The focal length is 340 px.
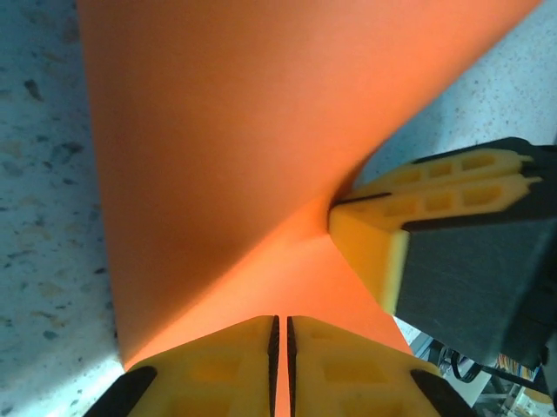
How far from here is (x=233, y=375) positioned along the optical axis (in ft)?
0.220

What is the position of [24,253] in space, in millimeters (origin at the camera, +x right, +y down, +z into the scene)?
(-51, 9, 67)

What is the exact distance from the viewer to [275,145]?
97 millimetres

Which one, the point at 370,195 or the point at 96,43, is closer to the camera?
the point at 96,43

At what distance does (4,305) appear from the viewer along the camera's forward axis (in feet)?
0.222

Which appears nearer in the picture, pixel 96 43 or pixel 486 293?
pixel 96 43

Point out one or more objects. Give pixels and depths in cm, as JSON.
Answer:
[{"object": "paper", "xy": [244, 140], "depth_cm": 8.9}]

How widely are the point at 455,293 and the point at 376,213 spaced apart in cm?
3.3

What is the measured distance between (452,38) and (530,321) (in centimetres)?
11.9

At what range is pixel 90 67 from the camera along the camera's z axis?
0.208 feet

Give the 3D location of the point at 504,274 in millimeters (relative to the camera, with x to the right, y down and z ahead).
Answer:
(60, 18, 89)

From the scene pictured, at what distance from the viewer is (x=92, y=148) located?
0.069 metres

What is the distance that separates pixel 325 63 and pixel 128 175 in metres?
0.063

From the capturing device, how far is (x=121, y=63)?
6.5 centimetres

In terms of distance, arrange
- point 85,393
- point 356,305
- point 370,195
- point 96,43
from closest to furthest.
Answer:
point 96,43
point 85,393
point 370,195
point 356,305

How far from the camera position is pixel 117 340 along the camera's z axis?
0.088 m

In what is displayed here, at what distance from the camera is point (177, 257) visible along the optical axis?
0.292ft

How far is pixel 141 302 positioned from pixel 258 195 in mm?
43
